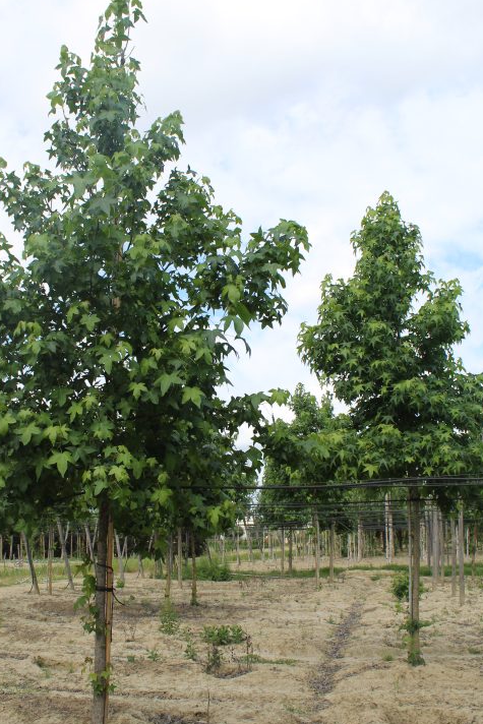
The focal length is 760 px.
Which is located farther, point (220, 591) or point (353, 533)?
point (353, 533)

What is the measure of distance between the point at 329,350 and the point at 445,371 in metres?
1.72

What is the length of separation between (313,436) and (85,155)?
3078 millimetres

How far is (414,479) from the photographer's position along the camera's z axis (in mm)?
8161

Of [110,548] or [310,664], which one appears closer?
[110,548]

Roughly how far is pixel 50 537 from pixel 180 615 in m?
9.30

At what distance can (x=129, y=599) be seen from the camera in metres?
22.0

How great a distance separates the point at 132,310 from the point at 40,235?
3.09 feet

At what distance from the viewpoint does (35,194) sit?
254 inches

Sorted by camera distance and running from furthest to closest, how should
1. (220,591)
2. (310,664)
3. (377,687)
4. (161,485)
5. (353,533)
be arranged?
1. (353,533)
2. (220,591)
3. (310,664)
4. (377,687)
5. (161,485)

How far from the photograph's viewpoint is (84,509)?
6.28m

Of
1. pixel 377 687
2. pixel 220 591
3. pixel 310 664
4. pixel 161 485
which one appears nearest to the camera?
pixel 161 485

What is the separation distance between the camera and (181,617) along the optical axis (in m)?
17.9

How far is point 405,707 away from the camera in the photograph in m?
8.92

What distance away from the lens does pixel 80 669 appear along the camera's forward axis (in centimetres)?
1187

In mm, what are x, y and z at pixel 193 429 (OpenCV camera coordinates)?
(-404, 572, 6436)

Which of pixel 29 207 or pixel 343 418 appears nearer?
pixel 29 207

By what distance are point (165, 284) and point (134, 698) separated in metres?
6.16

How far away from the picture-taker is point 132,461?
5459 mm

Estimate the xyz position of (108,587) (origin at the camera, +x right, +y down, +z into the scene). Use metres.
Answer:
(-1.12, 1.90, 6.34)

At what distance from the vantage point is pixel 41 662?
470 inches

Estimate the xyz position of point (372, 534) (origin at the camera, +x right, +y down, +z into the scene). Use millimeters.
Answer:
(8171, 10736, 47271)

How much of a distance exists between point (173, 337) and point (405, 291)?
243 inches
